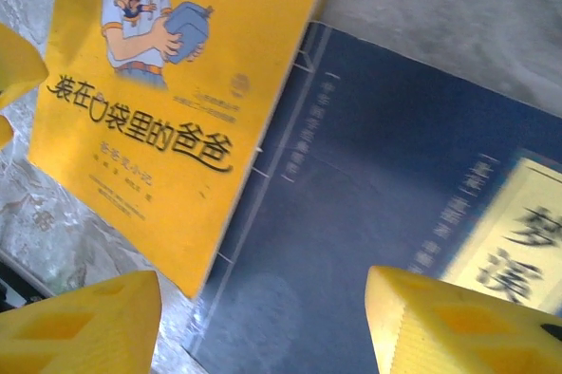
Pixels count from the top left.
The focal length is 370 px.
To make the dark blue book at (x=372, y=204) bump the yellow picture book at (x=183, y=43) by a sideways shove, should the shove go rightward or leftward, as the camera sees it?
leftward
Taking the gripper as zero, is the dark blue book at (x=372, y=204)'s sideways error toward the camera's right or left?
right
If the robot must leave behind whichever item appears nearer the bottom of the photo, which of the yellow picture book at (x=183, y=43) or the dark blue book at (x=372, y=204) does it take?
the yellow picture book
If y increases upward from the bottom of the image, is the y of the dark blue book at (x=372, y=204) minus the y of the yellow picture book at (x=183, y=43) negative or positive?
negative
